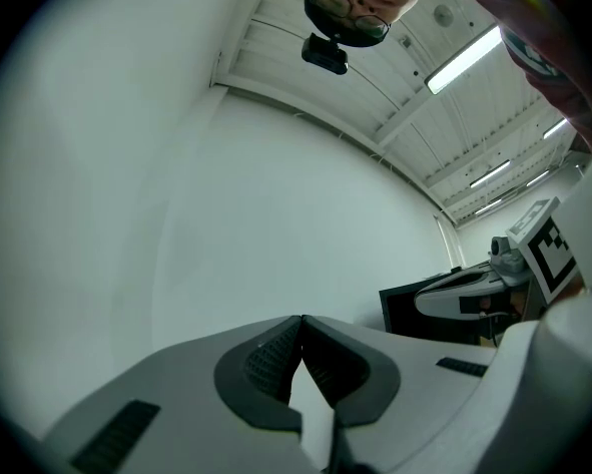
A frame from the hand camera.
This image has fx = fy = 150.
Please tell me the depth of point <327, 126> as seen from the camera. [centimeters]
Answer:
169.7
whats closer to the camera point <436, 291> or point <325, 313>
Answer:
point <436, 291>
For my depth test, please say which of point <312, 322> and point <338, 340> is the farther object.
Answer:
point <312, 322>
